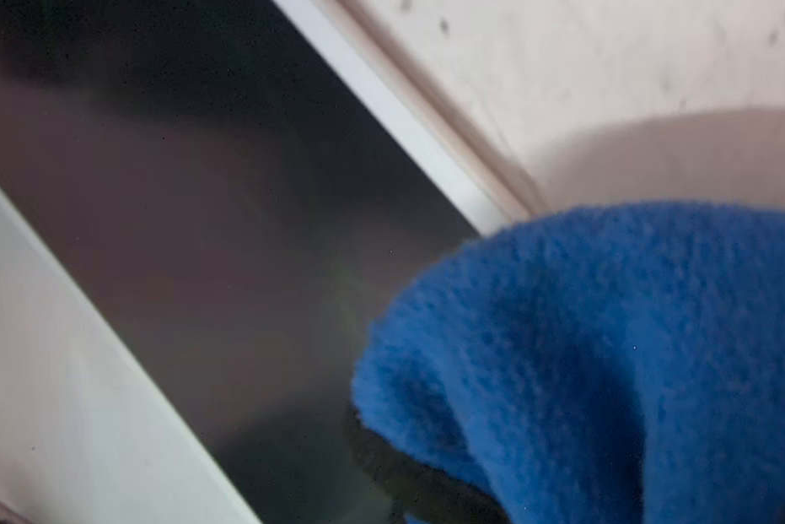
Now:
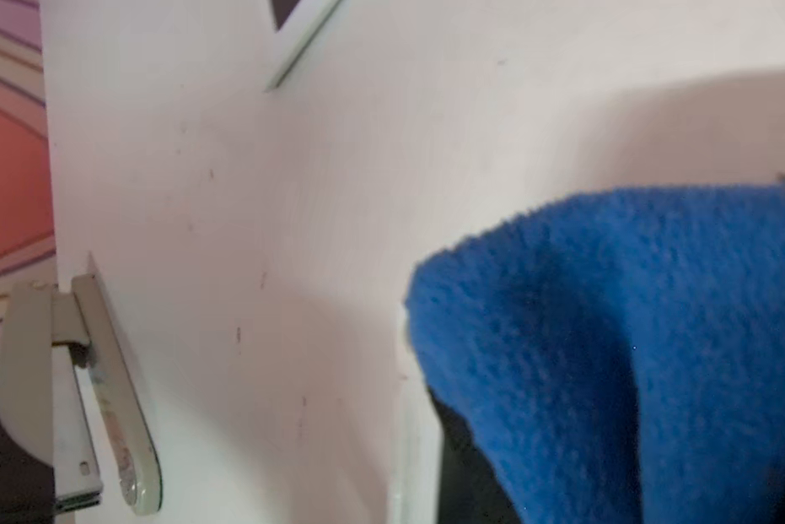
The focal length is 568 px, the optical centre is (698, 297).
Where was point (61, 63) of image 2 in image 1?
out of view
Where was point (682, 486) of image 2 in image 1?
moved
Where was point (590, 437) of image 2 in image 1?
moved
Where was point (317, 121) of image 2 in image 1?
out of view
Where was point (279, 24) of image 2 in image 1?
out of view
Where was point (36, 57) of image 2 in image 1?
out of view
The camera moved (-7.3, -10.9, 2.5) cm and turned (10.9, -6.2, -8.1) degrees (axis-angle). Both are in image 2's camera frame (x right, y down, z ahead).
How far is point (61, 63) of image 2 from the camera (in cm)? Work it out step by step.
Same point in image 1: out of view, so can't triangulate
Depth ≈ 35.8 cm
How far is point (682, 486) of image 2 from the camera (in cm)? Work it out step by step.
Same point in image 1: it moved, so can't triangulate
Depth ≈ 7.5 cm
